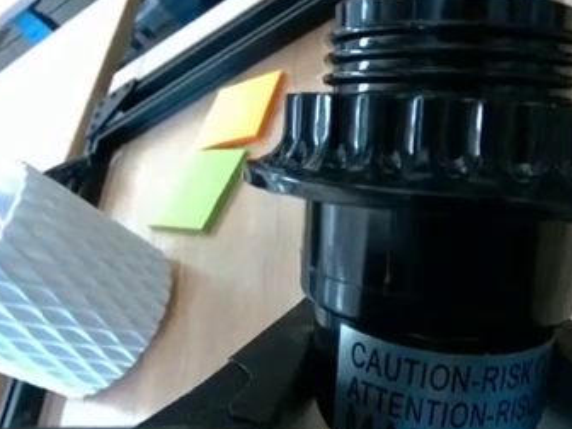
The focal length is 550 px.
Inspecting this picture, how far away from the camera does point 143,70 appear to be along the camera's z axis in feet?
2.24

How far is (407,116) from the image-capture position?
0.06m

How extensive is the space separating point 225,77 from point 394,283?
508 millimetres

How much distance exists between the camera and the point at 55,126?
2.793 feet

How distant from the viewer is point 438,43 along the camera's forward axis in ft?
0.22

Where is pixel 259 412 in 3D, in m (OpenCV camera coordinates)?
(-0.003, 0.022, 0.062)

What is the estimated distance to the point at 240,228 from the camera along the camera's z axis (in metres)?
0.41

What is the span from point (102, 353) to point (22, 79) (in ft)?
2.95

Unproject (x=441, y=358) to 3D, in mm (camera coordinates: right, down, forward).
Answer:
(20, 18, 68)

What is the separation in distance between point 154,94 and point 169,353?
12.11 inches

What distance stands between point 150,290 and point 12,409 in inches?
5.39

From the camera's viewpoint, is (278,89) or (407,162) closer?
(407,162)

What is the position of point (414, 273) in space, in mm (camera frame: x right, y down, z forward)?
(16, 7, 66)

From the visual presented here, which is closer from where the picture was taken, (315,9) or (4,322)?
(4,322)

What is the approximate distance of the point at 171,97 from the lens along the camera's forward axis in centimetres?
57.5

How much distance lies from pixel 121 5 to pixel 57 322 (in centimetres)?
81.1

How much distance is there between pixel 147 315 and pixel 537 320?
344 mm

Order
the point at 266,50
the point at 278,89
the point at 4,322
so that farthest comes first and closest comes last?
the point at 266,50
the point at 278,89
the point at 4,322

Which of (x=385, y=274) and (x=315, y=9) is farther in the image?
(x=315, y=9)

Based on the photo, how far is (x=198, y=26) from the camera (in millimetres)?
668

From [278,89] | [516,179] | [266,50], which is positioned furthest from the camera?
[266,50]

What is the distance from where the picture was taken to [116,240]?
0.39 m

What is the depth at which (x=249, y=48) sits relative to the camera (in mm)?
531
